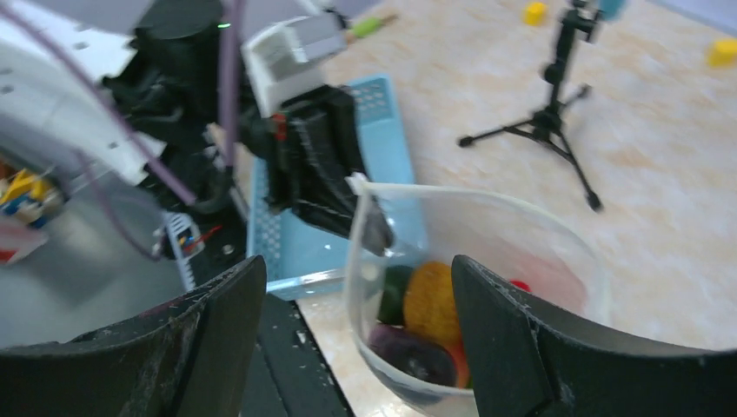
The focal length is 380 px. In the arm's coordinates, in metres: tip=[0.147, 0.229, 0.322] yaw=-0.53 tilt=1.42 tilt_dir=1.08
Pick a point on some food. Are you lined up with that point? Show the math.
Food: pixel (431, 314)
Going straight down, the gripper lands at: (405, 336)
Error right in the picture ≈ 0.016 m
Error up in the picture ≈ 0.022 m
Picture right, in the arm's axes = (cos(yaw), sin(yaw)) = (cos(-0.53), sin(-0.53)) = (0.863, -0.506)
Picture up, in the arm's axes = (-sin(yaw), cos(yaw)) = (0.506, 0.863)
Move = error right × picture right + error up × picture up = 0.016 × (0.863, -0.506) + 0.022 × (0.506, 0.863) = (0.025, 0.011) m
New position = tip + move = (0.147, 0.229) + (0.025, 0.011) = (0.172, 0.240) m
Length of the move = √(0.025² + 0.011²) = 0.027 m
Lined up (within 0.02 m)? 0.027 ≥ 0.02, so no
